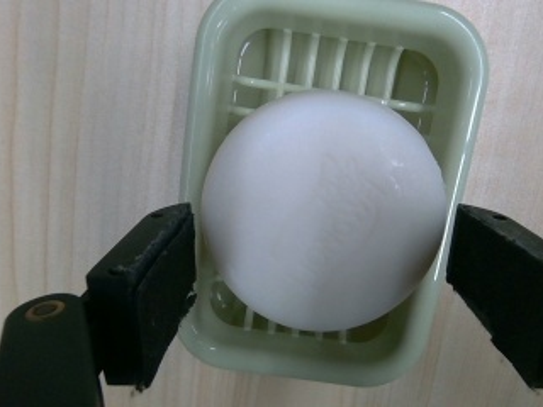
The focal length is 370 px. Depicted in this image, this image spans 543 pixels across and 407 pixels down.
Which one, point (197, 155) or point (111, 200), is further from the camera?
point (111, 200)

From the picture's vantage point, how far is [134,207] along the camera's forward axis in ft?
0.490

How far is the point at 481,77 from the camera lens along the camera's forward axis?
0.101 metres

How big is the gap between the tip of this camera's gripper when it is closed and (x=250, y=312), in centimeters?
4.6

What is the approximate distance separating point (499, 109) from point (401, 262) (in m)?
0.087

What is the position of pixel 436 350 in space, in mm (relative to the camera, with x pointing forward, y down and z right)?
(155, 64, 72)

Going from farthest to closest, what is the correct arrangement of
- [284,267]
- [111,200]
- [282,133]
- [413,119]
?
[111,200] > [413,119] > [284,267] > [282,133]

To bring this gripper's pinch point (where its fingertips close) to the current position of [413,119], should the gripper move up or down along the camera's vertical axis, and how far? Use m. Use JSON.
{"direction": "up", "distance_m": 0.036}

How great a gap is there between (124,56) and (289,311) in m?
0.109

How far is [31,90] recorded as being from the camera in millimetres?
142

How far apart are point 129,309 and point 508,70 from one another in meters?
0.146

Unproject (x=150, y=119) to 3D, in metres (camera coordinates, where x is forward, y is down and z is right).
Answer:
(0.142, -0.032, -0.046)

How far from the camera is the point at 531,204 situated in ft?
0.460

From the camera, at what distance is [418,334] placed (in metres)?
0.118

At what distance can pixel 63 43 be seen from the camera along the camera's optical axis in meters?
0.138

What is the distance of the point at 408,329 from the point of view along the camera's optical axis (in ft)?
0.389

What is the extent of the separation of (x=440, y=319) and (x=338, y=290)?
0.082 meters

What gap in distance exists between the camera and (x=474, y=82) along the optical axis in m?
0.101

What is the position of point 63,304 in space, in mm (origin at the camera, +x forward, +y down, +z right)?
(66, 18, -36)

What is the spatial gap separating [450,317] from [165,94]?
146 millimetres

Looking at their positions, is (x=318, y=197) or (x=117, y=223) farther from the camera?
(x=117, y=223)

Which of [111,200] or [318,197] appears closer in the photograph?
[318,197]

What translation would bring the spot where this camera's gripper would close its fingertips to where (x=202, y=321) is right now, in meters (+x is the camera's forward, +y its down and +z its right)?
(0.014, 0.033, -0.039)

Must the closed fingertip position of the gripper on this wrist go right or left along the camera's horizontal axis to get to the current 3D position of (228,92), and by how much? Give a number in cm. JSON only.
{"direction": "left", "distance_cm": 2.9}

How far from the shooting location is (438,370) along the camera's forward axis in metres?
0.157

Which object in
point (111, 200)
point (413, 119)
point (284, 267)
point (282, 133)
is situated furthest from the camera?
point (111, 200)
